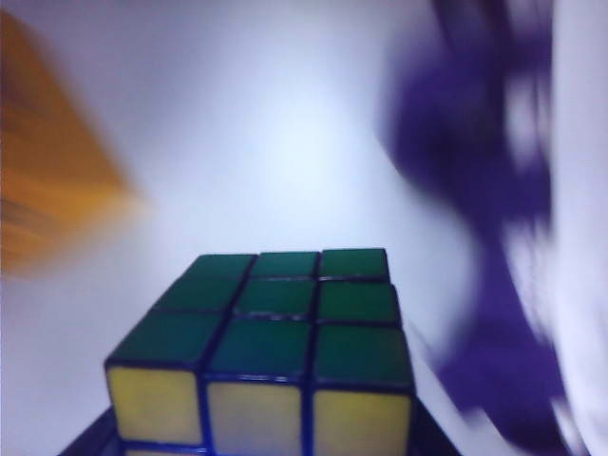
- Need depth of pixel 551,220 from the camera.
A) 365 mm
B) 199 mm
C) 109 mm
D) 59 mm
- B
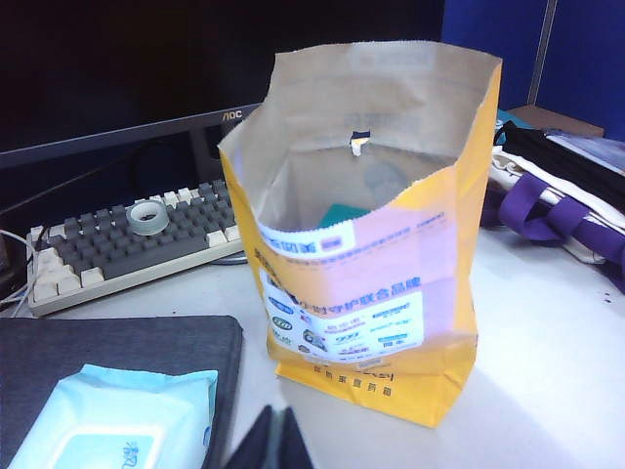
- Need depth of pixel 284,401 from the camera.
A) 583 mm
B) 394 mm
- B
